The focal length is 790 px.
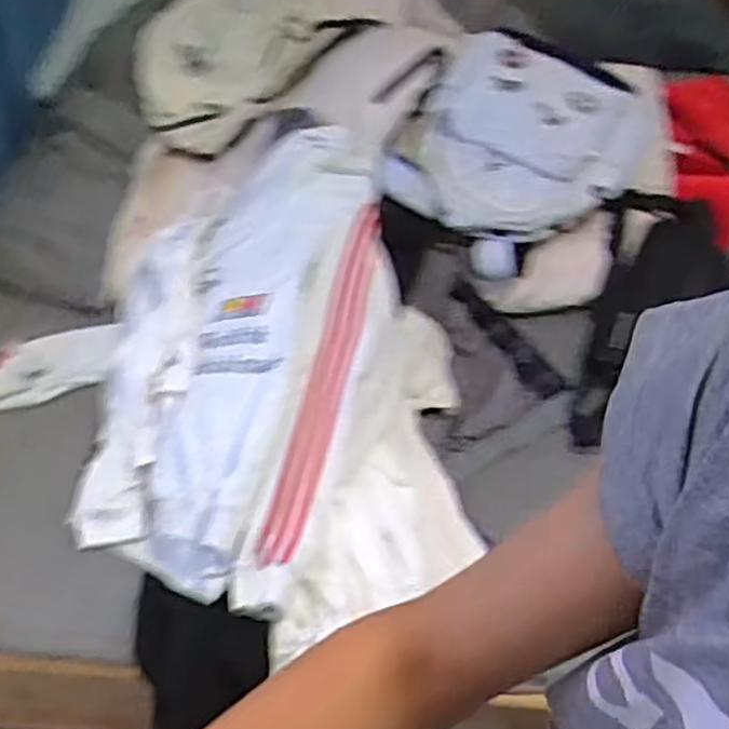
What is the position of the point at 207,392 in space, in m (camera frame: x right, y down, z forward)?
(-0.230, 0.041, 1.158)

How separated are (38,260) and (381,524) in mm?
945

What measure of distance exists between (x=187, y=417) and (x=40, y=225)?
0.579m

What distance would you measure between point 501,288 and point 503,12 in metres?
0.891

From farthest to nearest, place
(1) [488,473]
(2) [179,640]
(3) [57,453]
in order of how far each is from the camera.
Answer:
(3) [57,453] → (1) [488,473] → (2) [179,640]

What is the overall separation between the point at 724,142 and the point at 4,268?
140.8cm

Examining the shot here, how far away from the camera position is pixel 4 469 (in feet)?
4.353

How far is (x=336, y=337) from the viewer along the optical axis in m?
1.145

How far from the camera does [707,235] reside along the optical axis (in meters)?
1.435

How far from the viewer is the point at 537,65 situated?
4.602 ft

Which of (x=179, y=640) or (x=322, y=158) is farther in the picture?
(x=322, y=158)

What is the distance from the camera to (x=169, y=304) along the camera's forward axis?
1.310 metres

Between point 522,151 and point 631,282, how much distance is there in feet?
1.018

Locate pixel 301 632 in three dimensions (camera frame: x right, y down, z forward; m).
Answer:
(-0.079, 0.336, 0.996)

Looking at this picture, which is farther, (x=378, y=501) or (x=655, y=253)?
(x=655, y=253)

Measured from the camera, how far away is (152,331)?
1.316 meters

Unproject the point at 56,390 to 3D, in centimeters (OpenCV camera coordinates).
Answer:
(-54.4, 4.6, 139.3)

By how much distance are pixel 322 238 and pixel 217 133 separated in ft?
1.702

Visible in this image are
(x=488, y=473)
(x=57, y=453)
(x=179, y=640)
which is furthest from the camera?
(x=57, y=453)

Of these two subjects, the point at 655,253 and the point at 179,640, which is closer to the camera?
the point at 179,640

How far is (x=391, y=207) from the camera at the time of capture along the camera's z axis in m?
1.305

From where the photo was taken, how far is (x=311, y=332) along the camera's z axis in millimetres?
1176

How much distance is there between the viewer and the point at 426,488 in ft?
3.790
